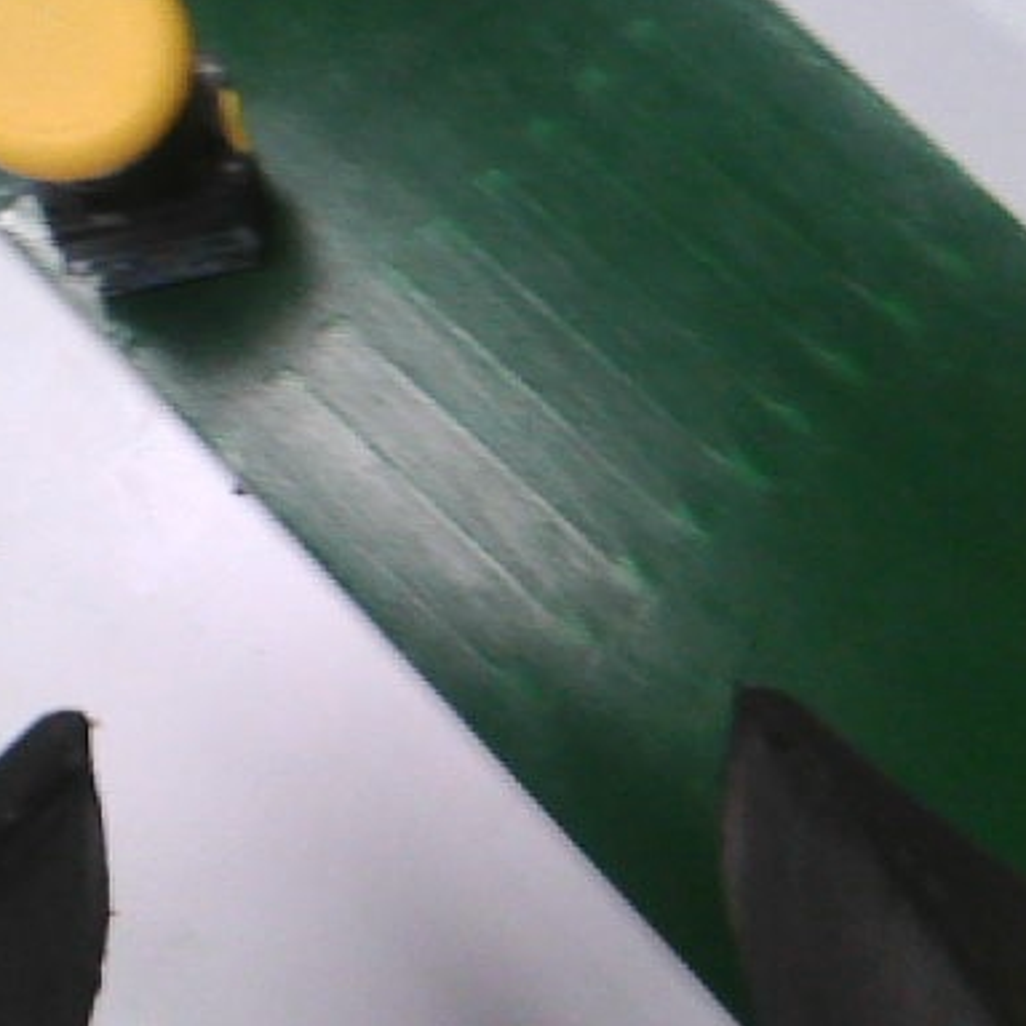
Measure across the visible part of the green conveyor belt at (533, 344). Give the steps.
Actual size: about 14.2 cm
Opposite edges: (316, 550), (833, 62)
Size in pixels = sqrt((833 - 316)^2 + (550 - 62)^2) = 711 px
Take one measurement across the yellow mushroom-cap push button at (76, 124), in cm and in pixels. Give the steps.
Actual size: about 2.7 cm
Opposite edges: (0, 169), (197, 55)
Size in pixels = sqrt((197 - 0)^2 + (169 - 55)^2) = 228 px
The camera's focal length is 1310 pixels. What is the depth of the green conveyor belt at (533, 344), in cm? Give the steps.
Depth = focal length * actual size / size in pixels = 1310 * 14.2 / 711 = 26.2 cm
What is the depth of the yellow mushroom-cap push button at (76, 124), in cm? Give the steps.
Depth = focal length * actual size / size in pixels = 1310 * 2.7 / 228 = 15.5 cm
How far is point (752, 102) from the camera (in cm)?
26.5
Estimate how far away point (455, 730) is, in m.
0.315
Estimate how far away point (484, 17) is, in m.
0.270
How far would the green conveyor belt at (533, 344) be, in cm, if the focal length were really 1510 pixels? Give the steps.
Depth = focal length * actual size / size in pixels = 1510 * 14.2 / 711 = 30.2 cm
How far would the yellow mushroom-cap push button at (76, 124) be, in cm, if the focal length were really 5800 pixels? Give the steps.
Depth = focal length * actual size / size in pixels = 5800 * 2.7 / 228 = 68.7 cm
